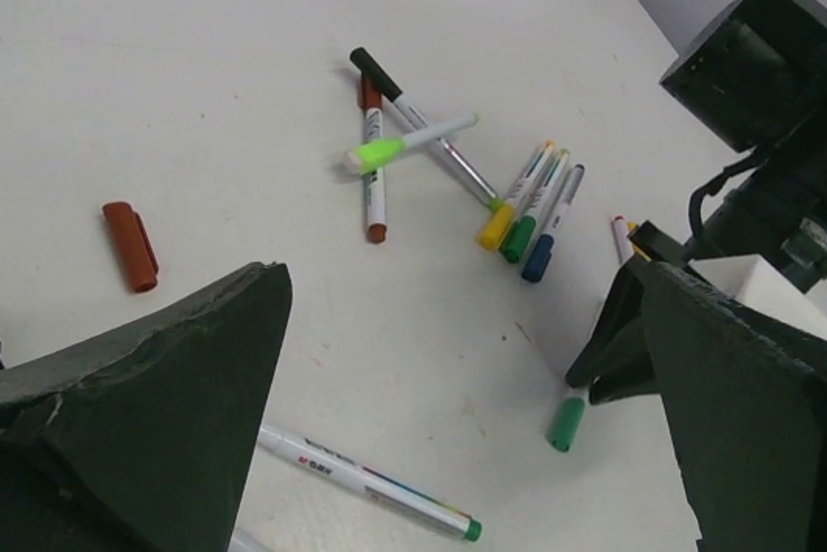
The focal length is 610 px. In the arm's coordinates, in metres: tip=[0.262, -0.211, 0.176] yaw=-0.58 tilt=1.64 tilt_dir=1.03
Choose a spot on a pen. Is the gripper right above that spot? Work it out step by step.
Pen: at (293, 448)
Going straight down, the gripper lands at: (259, 474)
Error right in the image ≈ 0.010 m
Error up in the image ≈ 0.012 m
Image right, in the arm's axes = (cos(yaw), sin(yaw)) = (cos(-0.58), sin(-0.58)) = (0.836, -0.548)
Image up, in the arm's axes = (-sin(yaw), cos(yaw)) = (0.548, 0.836)
Move = error right × image right + error up × image up = 0.010 × (0.836, -0.548) + 0.012 × (0.548, 0.836) = (0.015, 0.005) m
New position = tip + move = (0.262, -0.211) + (0.015, 0.005) = (0.277, -0.206) m
Distance to move = √(0.015² + 0.005²) = 0.016 m
Lined up (within 0.02 m)? 0.016 < 0.02, so yes
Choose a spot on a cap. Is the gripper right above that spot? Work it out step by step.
Cap: at (539, 259)
Going straight down, the gripper lands at: (259, 474)
Error right in the image ≈ 0.142 m
Error up in the image ≈ 0.161 m
Image right, in the arm's axes = (cos(yaw), sin(yaw)) = (cos(-0.58), sin(-0.58)) = (0.836, -0.548)
Image up, in the arm's axes = (-sin(yaw), cos(yaw)) = (0.548, 0.836)
Move = error right × image right + error up × image up = 0.142 × (0.836, -0.548) + 0.161 × (0.548, 0.836) = (0.207, 0.057) m
New position = tip + move = (0.262, -0.211) + (0.207, 0.057) = (0.469, -0.154) m
Distance to move = √(0.207² + 0.057²) = 0.215 m
Lined up (within 0.02 m)? 0.215 ≥ 0.02, so no
